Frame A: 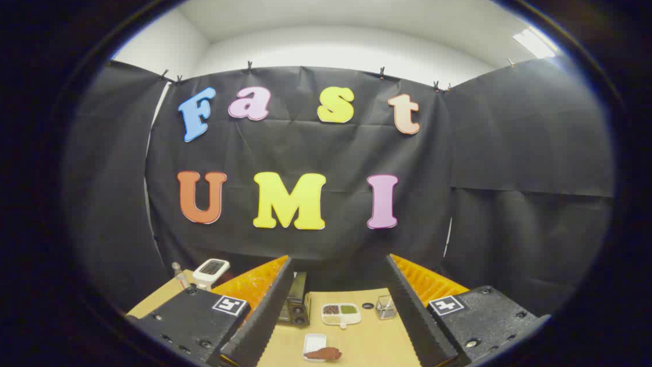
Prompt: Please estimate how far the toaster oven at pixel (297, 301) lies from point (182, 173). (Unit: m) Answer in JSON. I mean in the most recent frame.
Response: {"result_m": 0.962}

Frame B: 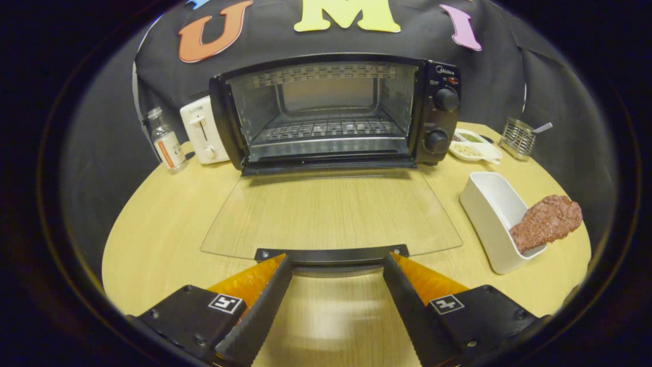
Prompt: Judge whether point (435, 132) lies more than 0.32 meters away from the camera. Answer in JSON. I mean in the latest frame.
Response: {"result": false}

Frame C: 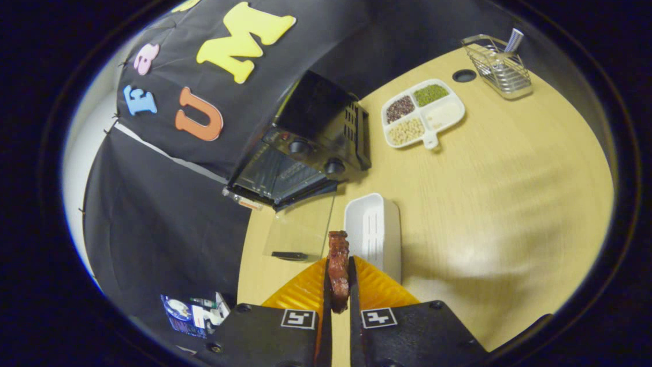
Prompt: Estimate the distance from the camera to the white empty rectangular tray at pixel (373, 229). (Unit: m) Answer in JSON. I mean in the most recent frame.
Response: {"result_m": 0.256}

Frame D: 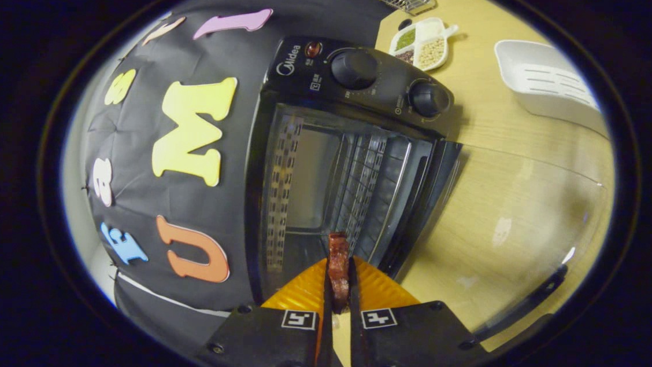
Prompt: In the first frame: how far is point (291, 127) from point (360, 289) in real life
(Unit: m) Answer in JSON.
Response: {"result_m": 1.076}

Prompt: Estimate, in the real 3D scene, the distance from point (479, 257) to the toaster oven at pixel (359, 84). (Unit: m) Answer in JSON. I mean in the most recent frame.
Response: {"result_m": 0.216}

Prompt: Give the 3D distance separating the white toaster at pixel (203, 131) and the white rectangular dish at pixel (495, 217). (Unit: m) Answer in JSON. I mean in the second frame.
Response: {"result_m": 0.487}

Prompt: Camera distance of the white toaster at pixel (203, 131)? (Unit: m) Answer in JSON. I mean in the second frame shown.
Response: {"result_m": 0.301}

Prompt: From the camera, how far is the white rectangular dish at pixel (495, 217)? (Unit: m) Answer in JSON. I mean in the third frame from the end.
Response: {"result_m": 0.130}

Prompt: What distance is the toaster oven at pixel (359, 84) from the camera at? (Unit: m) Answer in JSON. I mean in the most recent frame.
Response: {"result_m": 0.116}

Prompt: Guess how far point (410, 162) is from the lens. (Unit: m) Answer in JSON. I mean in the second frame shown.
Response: {"result_m": 0.269}

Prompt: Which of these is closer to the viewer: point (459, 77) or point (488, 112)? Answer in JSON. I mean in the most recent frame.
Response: {"result": "point (488, 112)"}

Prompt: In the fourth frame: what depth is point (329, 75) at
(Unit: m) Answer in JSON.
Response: {"result_m": 0.111}

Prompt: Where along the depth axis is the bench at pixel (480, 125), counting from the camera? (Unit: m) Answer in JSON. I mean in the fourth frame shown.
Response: {"result_m": 0.144}

